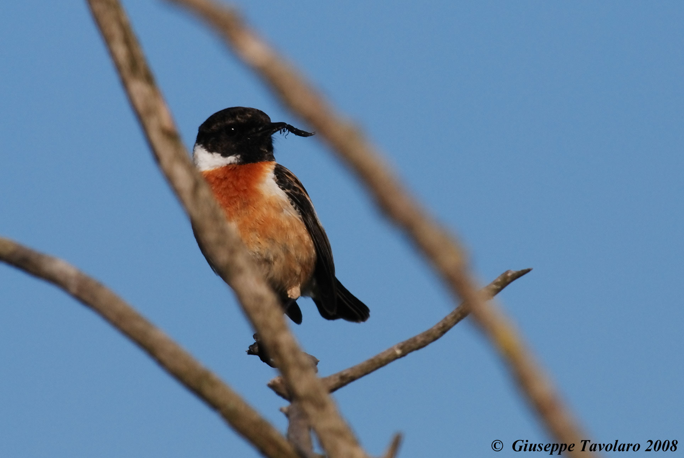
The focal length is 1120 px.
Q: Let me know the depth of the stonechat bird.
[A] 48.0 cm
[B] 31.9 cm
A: A
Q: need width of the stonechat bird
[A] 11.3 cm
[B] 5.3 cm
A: B
